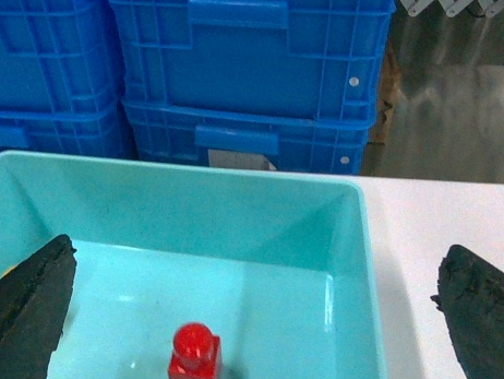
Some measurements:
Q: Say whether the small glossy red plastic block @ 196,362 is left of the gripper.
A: Yes
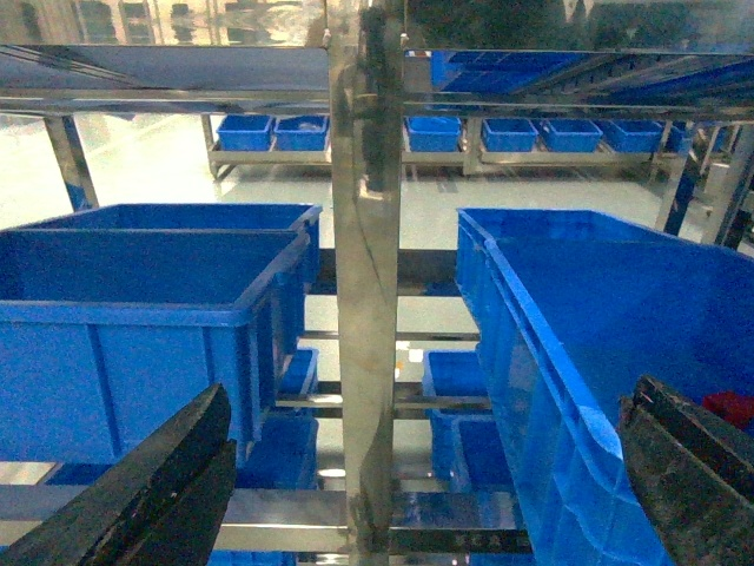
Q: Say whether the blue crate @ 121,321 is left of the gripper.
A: Yes
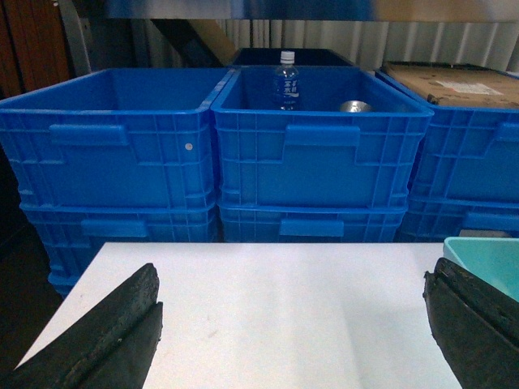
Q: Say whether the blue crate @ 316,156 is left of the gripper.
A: No
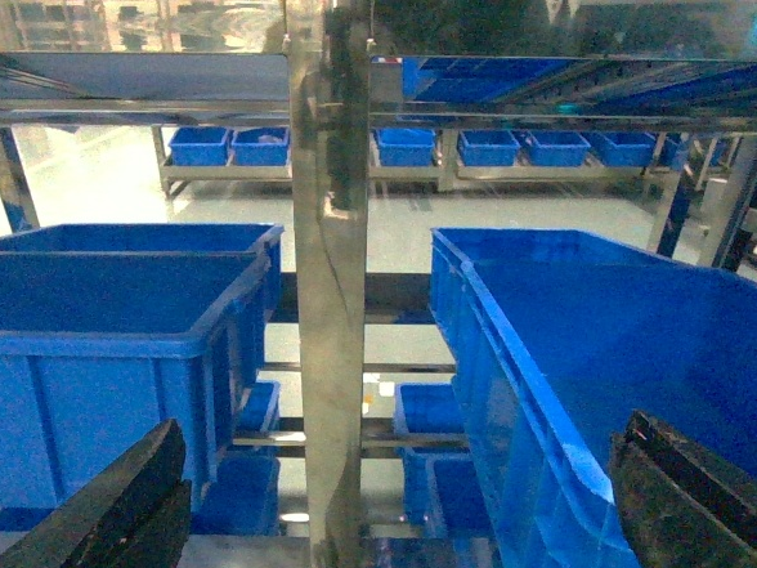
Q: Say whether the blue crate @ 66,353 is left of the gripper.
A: Yes
